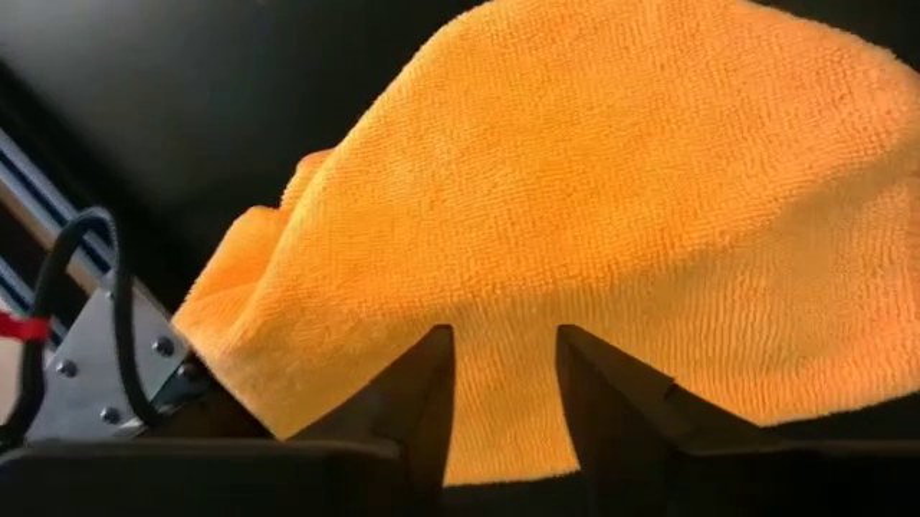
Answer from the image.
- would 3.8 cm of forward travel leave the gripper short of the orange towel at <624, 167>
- No
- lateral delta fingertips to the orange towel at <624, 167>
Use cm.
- Right: 3.0 cm
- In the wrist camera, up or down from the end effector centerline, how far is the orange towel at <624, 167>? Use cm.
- Up: 3.8 cm
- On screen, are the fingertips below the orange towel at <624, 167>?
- Yes
